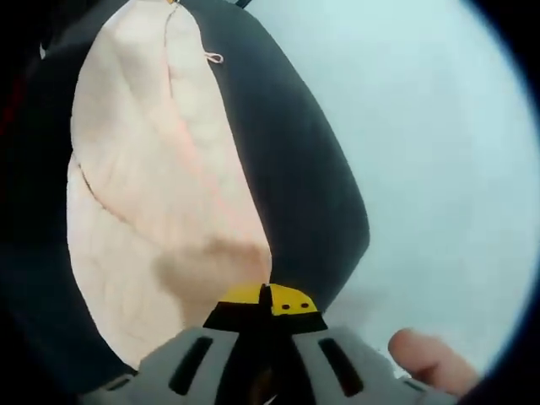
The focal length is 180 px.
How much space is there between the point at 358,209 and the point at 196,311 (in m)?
0.396

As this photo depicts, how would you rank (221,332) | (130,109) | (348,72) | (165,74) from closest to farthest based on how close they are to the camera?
(221,332) < (130,109) < (165,74) < (348,72)

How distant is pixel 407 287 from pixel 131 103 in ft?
2.184

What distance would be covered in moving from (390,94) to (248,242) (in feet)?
1.581

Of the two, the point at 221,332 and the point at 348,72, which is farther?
the point at 348,72

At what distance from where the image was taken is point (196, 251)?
0.423ft

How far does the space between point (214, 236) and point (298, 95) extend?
38.6 centimetres

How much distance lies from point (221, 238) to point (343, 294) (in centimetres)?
55.6

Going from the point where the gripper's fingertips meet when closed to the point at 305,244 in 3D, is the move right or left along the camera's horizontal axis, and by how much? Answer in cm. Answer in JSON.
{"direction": "right", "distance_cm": 3.6}

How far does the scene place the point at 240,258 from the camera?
0.152 meters

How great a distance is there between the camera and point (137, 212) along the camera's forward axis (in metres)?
0.107

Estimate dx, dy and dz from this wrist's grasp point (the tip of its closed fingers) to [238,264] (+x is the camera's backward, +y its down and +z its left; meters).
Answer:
(-0.021, -0.001, 0.038)

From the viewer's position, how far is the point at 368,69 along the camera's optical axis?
0.329 metres

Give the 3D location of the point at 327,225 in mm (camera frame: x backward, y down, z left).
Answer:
(-273, 37, -94)

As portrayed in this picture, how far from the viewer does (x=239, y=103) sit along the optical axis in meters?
0.219

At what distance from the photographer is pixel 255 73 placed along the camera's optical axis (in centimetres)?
28.0

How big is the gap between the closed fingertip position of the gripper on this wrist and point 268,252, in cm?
4.8

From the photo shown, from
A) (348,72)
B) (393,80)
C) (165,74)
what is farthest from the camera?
(348,72)

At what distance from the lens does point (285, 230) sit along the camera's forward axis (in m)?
0.205

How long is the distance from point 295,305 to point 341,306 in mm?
599

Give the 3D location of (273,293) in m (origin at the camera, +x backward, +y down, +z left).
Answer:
(-0.097, 0.055, -0.003)

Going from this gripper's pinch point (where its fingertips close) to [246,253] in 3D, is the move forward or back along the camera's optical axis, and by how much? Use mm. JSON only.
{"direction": "forward", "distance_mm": 30}

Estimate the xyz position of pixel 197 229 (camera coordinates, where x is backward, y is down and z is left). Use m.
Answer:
(-0.135, 0.022, 0.058)

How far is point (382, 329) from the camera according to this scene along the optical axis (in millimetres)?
394

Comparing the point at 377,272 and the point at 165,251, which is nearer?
the point at 165,251

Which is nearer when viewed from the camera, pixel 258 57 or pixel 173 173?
pixel 173 173

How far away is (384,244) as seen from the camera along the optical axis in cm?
40.2
